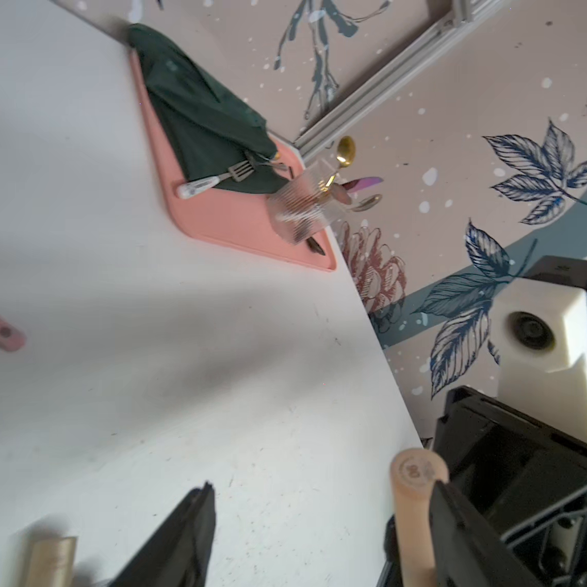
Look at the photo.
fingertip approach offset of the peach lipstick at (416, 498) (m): 0.010
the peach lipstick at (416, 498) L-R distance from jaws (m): right by 0.029
